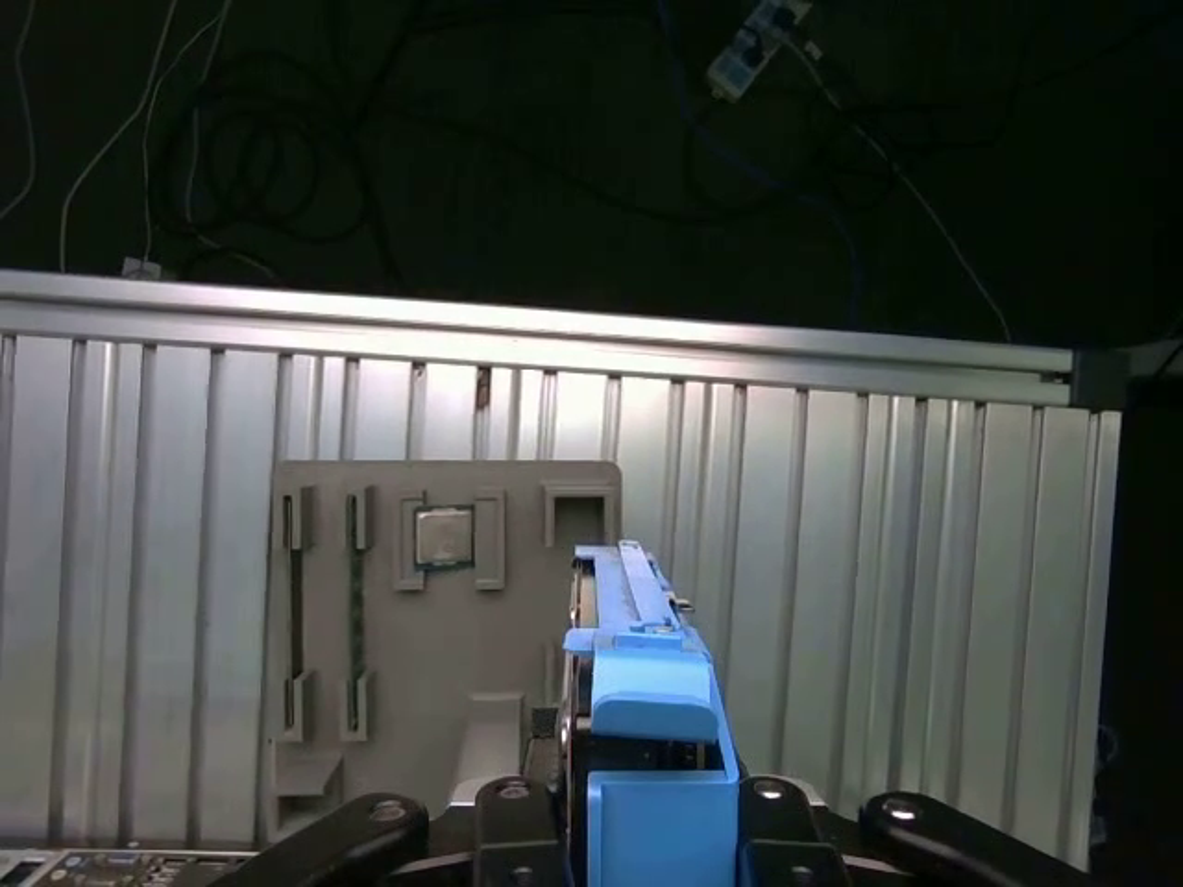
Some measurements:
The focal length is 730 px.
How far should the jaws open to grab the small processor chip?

0.033 m

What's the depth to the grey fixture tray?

0.424 m

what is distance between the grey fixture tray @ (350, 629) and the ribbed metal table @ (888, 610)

0.333 m

